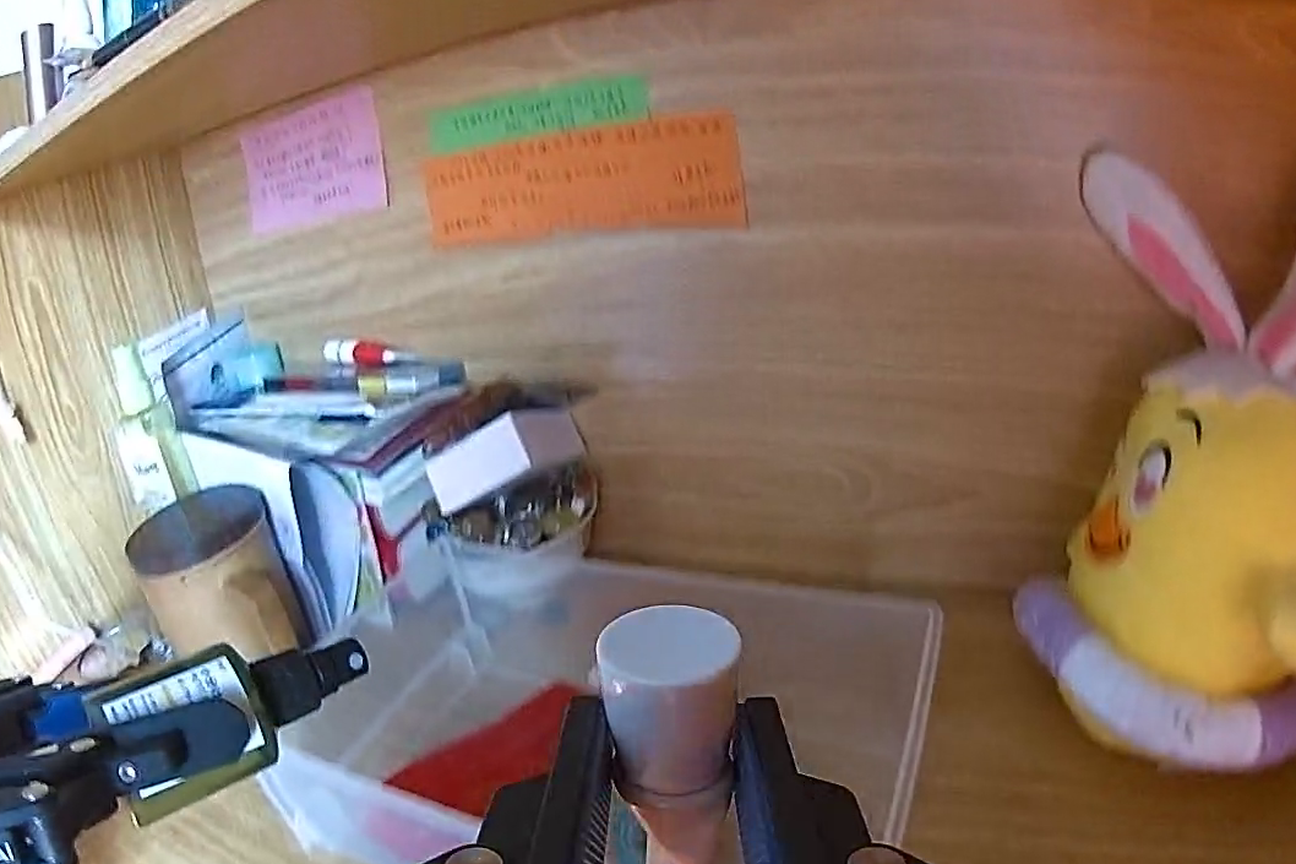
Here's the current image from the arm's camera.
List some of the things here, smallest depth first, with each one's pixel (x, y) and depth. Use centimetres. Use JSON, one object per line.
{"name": "red cloth", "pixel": [463, 775], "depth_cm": 31.3}
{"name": "brown cylindrical container", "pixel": [210, 569], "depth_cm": 34.9}
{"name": "green sticky note", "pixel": [604, 101], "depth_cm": 36.7}
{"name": "orange sticky note", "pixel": [674, 169], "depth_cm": 37.7}
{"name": "small white box", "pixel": [515, 445], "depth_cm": 41.9}
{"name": "pink sticky note", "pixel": [317, 162], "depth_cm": 44.8}

